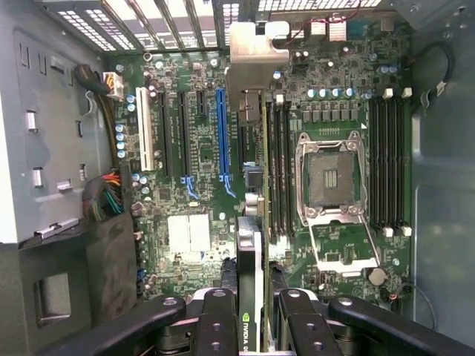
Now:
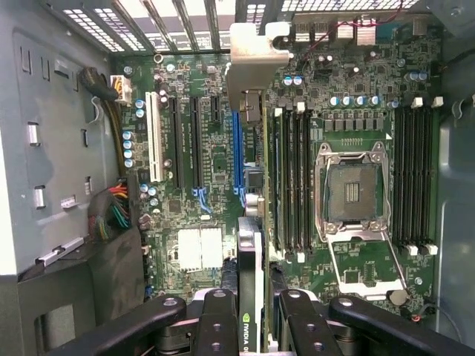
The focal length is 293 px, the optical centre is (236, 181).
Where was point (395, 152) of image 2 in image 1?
[370, 140]
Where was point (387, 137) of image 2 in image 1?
[362, 126]
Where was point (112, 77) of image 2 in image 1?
[104, 74]
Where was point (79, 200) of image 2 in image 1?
[73, 184]
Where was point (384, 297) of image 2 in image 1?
[358, 274]
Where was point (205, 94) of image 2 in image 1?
[191, 89]
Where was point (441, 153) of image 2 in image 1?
[413, 141]
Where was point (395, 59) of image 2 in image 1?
[368, 54]
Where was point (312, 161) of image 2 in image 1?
[293, 150]
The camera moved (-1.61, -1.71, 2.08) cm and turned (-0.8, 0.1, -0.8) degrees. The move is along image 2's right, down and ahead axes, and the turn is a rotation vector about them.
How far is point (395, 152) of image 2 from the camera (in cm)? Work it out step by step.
Same point in image 1: (370, 140)
Lens distortion: small
With the camera's turn undone = (370, 140) rotated by (0.8, -0.1, 0.8) degrees = (370, 138)
Parallax in x = 370 − 395 = -25 px
Pixels from centre = 370 − 236 = 134 px
Depth = (focal length × move right − pixels from centre × move ahead) ÷ parallax = (293 × (-1.61) − 134 × 2.08) ÷ (-25) = (-471.73 − 278.72) ÷ (-25) = -750.45 ÷ (-25) = 30.0 cm
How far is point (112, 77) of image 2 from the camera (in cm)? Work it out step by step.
Same point in image 1: (104, 74)
Lens distortion: small
With the camera's turn undone = (104, 74) rotated by (0.8, -0.1, 0.8) degrees = (104, 67)
Parallax in y = 67 − 77 = -10 px
Pixels from centre = 67 − 181 = -114 px
Depth = (focal length × move down − pixels from centre × move ahead) ÷ parallax = (293 × (-1.71) − (-114) × 2.08) ÷ (-10) = (-501.03 − (-237.12)) ÷ (-10) = -263.91 ÷ (-10) = 26.4 cm
